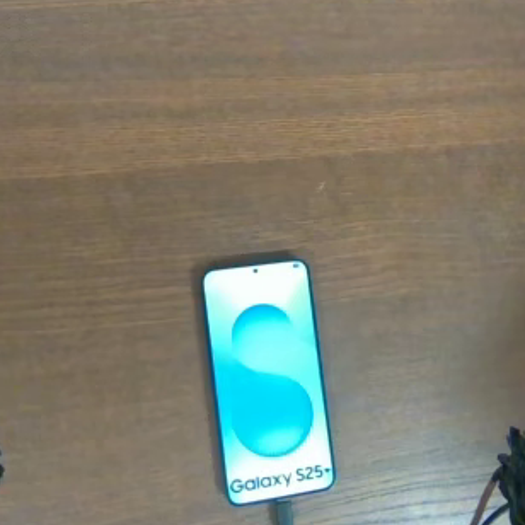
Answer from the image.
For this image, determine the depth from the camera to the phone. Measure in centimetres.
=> approx. 37.7 cm
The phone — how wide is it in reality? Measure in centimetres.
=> approx. 7.4 cm
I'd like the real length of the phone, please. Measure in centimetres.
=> approx. 15.7 cm
